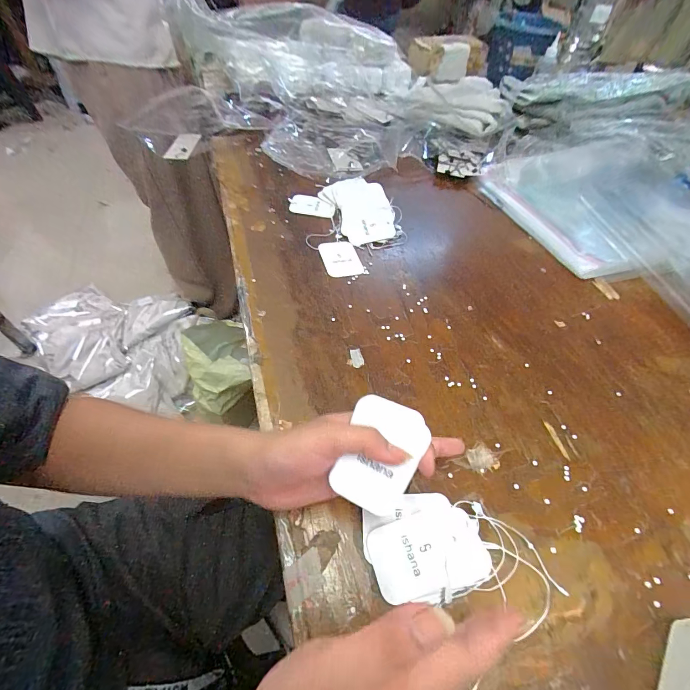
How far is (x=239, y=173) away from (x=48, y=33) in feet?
2.022

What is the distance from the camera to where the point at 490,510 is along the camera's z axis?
0.293 meters

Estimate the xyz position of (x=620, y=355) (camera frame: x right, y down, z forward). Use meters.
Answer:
(0.322, 0.013, 0.408)

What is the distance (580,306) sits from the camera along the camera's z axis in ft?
1.493

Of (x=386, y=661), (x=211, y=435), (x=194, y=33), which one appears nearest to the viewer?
(x=386, y=661)

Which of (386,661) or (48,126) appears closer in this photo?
(386,661)

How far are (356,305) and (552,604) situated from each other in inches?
12.85

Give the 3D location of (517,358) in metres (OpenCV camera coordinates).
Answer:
(0.195, 0.016, 0.395)

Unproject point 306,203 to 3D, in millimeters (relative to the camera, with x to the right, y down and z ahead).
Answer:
(-61, -224, 552)

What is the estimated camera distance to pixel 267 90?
0.721 meters

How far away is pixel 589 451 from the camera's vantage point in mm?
331

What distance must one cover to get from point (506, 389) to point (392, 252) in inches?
9.58

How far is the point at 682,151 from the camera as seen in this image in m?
0.601

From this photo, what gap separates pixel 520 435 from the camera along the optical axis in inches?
13.23

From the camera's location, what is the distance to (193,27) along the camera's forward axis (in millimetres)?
788

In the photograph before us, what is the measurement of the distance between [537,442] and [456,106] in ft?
2.225

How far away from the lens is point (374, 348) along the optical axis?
15.37 inches

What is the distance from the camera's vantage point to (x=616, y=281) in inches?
19.24

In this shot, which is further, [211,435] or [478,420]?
[478,420]

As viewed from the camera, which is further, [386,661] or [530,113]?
[530,113]

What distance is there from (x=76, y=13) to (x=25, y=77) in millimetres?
1908

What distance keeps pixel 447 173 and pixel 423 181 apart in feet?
0.148

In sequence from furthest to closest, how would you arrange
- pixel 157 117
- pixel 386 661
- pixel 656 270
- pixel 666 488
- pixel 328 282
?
pixel 157 117 → pixel 656 270 → pixel 328 282 → pixel 666 488 → pixel 386 661
